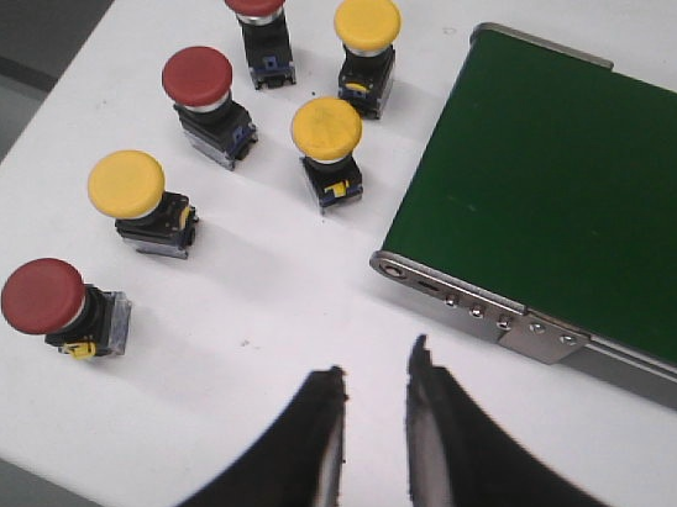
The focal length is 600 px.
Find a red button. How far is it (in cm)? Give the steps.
Pixel: (42, 296)
Edge pixels: (43, 259), (43, 333)
Apparent size = 333 − 259 = 74 px
Actual size ≈ 3.6 cm
Distance from the camera = focal length × actual size ÷ apparent size = 600 × 3.6 ÷ 74 = 29.2 cm
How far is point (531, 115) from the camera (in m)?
0.33
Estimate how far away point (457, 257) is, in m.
0.31
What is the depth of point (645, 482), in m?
0.34
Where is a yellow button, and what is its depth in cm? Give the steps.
Pixel: (127, 179)
Edge pixels: (88, 185), (163, 185)
Apparent size = 163 − 88 = 75 px
Actual size ≈ 3.8 cm
Distance from the camera = focal length × actual size ÷ apparent size = 600 × 3.8 ÷ 75 = 30.4 cm
